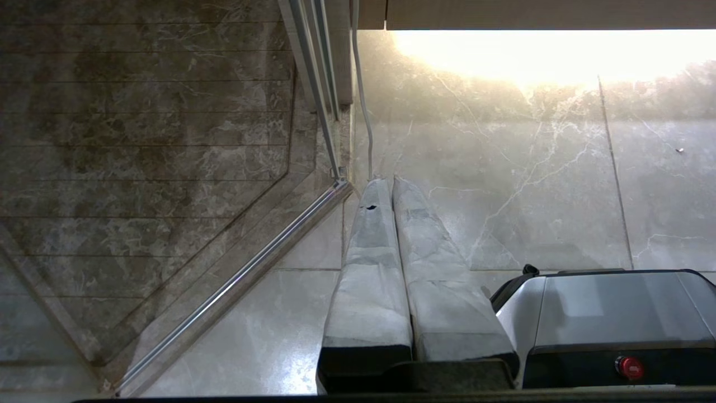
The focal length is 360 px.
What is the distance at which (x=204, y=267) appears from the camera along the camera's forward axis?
67.8 cm

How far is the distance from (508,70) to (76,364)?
1.03 meters

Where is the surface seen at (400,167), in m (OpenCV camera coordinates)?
(0.095, -0.079, 0.761)

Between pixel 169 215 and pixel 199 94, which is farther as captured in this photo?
pixel 199 94

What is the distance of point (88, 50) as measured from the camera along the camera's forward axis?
82.6 cm

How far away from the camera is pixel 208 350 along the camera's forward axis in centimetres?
65.6

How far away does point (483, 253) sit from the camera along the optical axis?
71.1cm

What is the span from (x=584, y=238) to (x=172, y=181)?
831 mm

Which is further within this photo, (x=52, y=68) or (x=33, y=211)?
(x=52, y=68)

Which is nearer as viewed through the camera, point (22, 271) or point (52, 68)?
point (22, 271)

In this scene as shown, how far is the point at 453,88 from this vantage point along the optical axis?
80.8cm

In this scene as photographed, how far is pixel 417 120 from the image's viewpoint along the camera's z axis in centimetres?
78.9

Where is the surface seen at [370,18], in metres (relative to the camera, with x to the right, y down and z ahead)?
(0.024, -0.298, 0.581)

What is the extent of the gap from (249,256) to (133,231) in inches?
9.22

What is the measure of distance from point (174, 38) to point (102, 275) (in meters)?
0.54

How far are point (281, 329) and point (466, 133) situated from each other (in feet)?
1.80

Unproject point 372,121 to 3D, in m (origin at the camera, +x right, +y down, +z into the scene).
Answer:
(0.038, -0.182, 0.791)

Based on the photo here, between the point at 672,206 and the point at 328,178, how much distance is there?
69.8cm

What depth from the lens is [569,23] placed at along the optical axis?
0.56m

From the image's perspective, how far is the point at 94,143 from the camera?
755 millimetres

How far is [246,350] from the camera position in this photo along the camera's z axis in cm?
65.4
